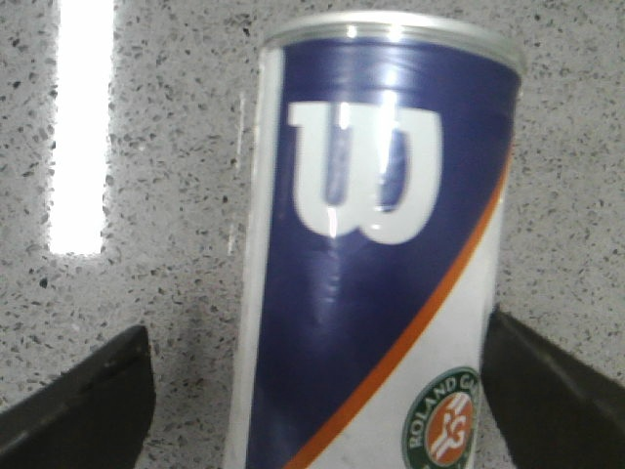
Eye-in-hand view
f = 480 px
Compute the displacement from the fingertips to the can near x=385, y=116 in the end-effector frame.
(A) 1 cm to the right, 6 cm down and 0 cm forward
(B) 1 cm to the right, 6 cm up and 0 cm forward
B

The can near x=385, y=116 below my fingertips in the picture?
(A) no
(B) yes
A

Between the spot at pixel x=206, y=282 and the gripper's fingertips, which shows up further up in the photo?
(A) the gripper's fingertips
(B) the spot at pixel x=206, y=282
B

